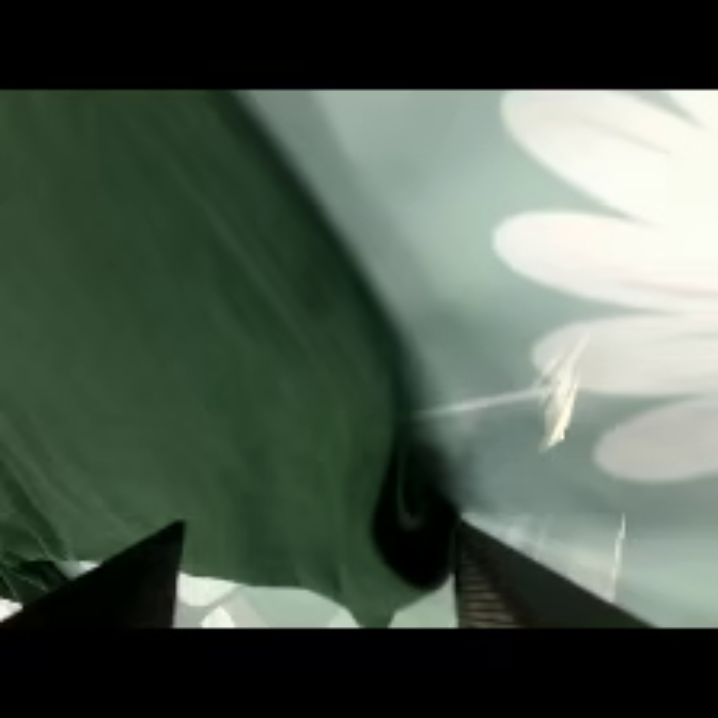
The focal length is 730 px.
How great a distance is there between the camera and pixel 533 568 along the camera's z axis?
0.524 feet

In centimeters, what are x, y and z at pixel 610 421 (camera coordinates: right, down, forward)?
(5.7, 0.4, 14.0)

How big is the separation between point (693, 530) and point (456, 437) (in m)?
0.051

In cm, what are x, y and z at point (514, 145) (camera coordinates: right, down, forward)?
(3.2, -4.0, 11.6)

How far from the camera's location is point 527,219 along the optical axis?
12.3 centimetres

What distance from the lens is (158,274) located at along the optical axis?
0.624 ft

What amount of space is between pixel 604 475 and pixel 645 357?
3.3 centimetres

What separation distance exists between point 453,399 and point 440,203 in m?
0.047

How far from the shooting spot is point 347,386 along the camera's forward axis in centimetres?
17.6

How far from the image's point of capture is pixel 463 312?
14.4 centimetres

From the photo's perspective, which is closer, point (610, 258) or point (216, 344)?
point (610, 258)

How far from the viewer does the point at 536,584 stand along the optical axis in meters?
0.151

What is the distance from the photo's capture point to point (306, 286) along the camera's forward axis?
0.163 meters

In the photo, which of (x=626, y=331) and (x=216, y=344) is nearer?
(x=626, y=331)

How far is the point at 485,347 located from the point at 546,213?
0.034 metres

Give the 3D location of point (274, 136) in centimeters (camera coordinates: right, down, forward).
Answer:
(-0.7, -5.1, 14.2)

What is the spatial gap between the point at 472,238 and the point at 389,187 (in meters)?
0.018

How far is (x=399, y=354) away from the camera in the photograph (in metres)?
0.162

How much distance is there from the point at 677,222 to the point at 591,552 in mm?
86

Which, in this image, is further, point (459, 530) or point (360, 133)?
point (459, 530)

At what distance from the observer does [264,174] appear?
0.494 feet
